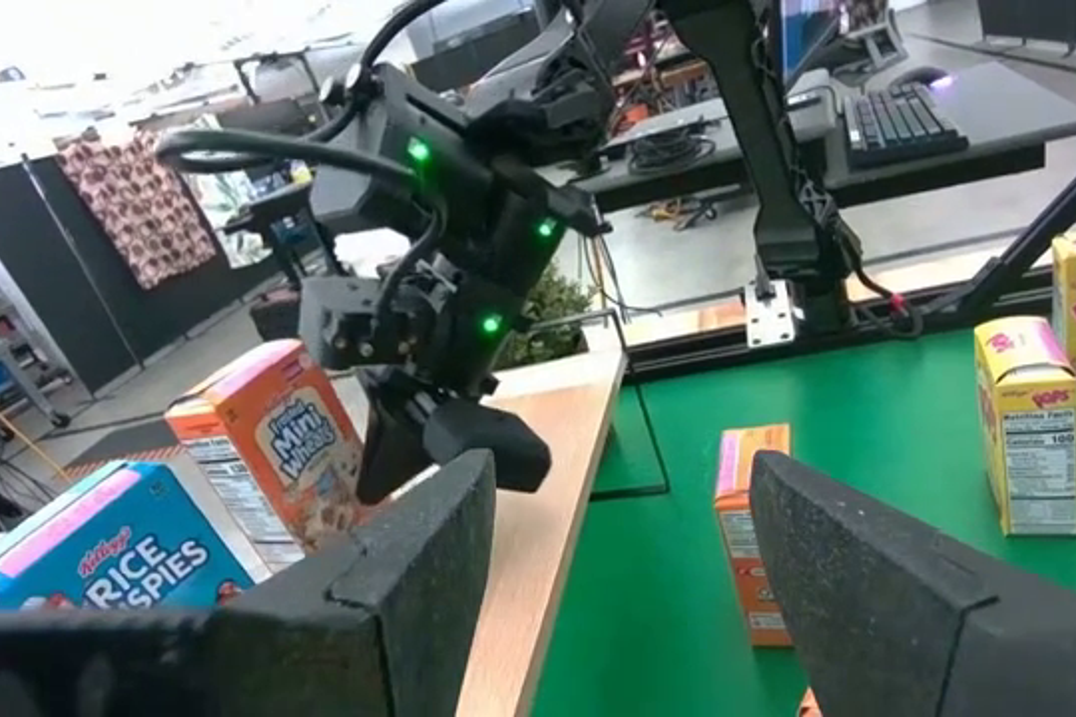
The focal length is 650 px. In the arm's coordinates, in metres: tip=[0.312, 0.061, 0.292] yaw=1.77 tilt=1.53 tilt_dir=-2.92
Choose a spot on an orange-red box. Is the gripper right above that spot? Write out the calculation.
Orange-red box: at (273, 449)
Where the gripper would land: below the image
Gap right in the image ≈ -0.201 m
Gap up in the image ≈ 0.213 m
Image right, in the arm's axes = (cos(yaw), sin(yaw)) = (cos(1.77), sin(1.77)) = (-0.198, 0.980)
Image up, in the arm's axes = (-sin(yaw), cos(yaw)) = (-0.980, -0.198)
Move = gap right * image right + gap up * image up = -0.201 * (-0.198, 0.980) + 0.213 * (-0.980, -0.198) = (-0.169, -0.239) m
Target = tip + move = (0.312, 0.061) + (-0.169, -0.239) = (0.143, -0.178) m
Length of the move = sqrt((-0.169)^2 + (-0.239)^2) = 0.293 m
Lined up (within 0.02 m)? 0.293 >= 0.02, so no
